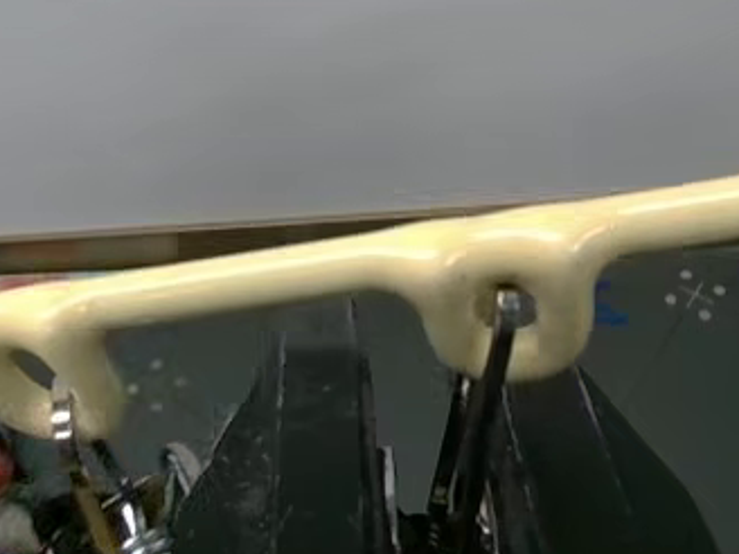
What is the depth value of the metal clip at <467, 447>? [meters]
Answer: 0.076 meters
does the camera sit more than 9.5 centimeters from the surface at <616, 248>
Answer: no
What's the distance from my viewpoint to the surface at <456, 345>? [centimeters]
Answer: 7.6 centimeters
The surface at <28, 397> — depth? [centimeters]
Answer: 8.5 centimeters
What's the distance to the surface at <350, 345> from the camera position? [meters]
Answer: 0.078 meters
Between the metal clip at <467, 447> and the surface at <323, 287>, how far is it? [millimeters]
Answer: 18 millimeters
